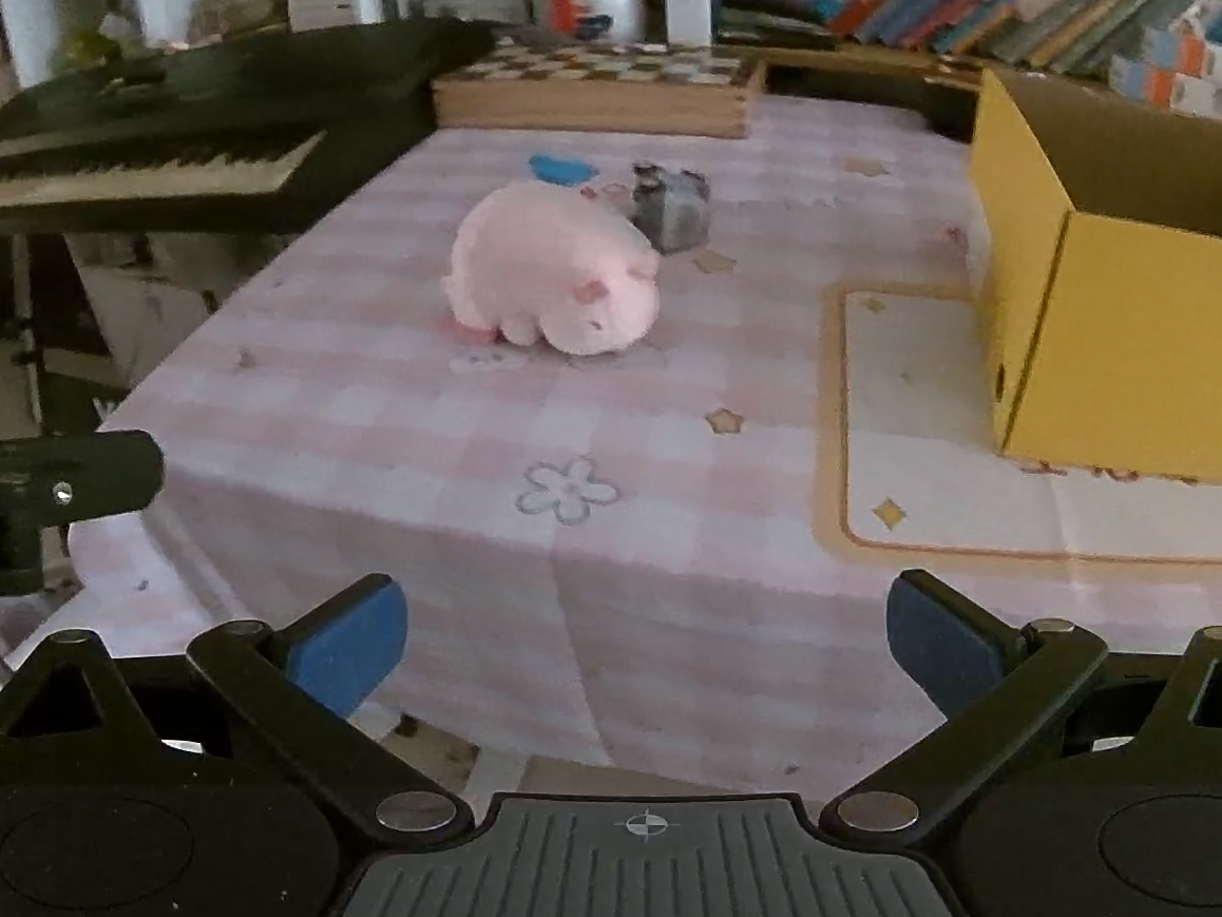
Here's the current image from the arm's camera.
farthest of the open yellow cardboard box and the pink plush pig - the pink plush pig
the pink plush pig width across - 76 mm
